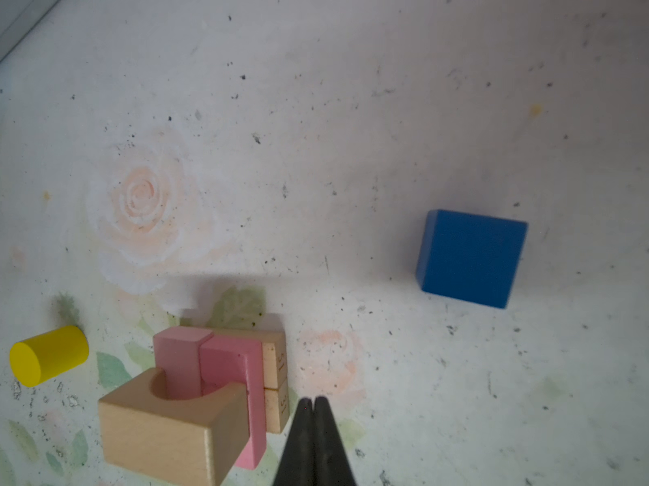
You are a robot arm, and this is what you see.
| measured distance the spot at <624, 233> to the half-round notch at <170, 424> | 7.7 in |
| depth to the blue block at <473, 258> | 4.0 in |
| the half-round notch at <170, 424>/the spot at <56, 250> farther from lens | the spot at <56, 250> |
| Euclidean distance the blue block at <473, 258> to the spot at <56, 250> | 10.6 in |
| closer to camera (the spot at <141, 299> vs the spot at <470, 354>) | the spot at <470, 354> |
